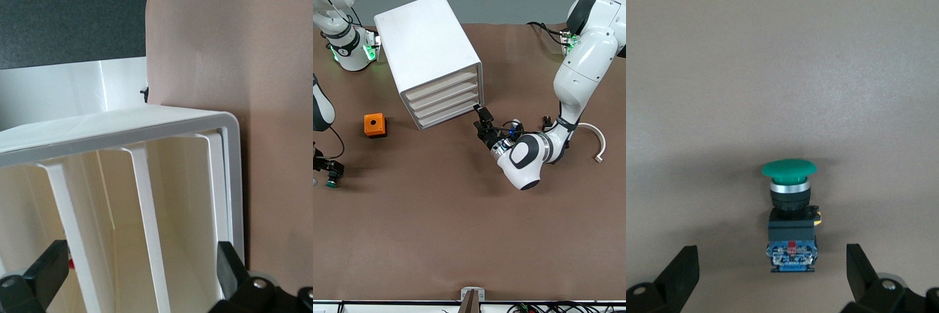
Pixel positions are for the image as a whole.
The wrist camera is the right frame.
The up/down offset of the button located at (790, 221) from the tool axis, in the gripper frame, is 12 millimeters up.
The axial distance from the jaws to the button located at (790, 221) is 17 millimeters.
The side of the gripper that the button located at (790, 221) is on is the right.
